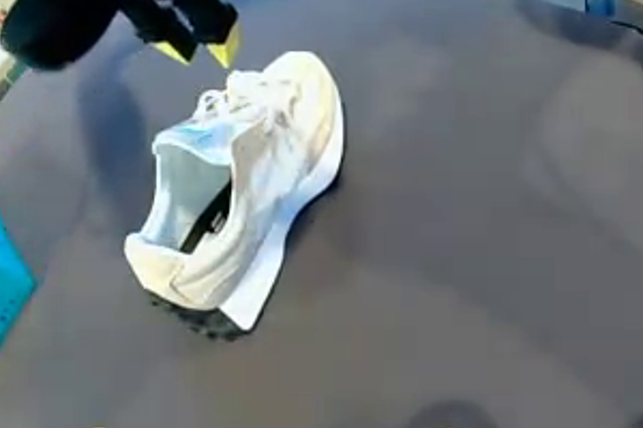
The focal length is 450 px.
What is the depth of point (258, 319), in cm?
38.6
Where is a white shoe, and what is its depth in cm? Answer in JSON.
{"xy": [253, 155], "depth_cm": 33.4}
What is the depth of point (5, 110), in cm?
87.3
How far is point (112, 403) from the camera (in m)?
0.41
